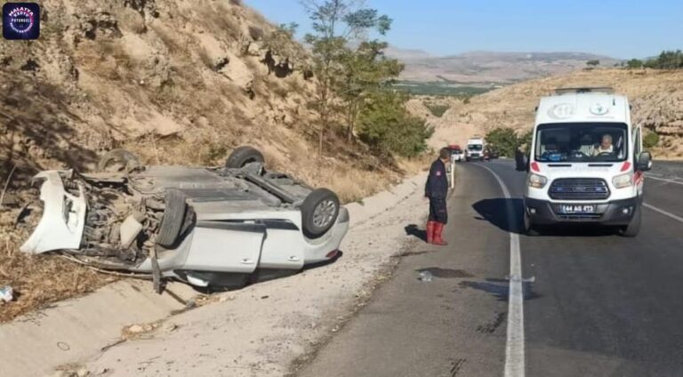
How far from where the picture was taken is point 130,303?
319 inches

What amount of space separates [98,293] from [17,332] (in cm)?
139

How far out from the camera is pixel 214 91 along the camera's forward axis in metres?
22.2

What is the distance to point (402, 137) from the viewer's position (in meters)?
33.9

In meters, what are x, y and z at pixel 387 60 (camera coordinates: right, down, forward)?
(1.89, -5.26, 29.30)

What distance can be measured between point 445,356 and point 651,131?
71192mm

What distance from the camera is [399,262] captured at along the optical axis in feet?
36.4

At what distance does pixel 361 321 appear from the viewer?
757cm

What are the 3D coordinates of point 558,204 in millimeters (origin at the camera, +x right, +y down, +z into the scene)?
(3920, 297, 12812)

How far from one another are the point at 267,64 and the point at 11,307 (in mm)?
22455

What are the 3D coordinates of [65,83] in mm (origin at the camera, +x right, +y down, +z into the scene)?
(-5971, -2279, 15367)

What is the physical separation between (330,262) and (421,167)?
99.8 ft

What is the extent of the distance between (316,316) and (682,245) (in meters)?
7.39

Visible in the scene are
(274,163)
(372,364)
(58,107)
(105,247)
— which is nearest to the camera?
(372,364)

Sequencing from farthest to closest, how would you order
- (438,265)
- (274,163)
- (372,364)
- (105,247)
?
(274,163) > (438,265) > (105,247) > (372,364)

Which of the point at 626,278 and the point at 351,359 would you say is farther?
the point at 626,278

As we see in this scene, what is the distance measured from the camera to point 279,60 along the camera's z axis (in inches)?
1142

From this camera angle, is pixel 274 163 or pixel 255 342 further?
pixel 274 163

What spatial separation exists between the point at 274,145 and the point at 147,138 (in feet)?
19.8

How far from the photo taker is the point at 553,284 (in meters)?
9.28

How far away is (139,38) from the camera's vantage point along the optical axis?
19.9 m

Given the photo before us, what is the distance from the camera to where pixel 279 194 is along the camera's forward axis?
33.1ft
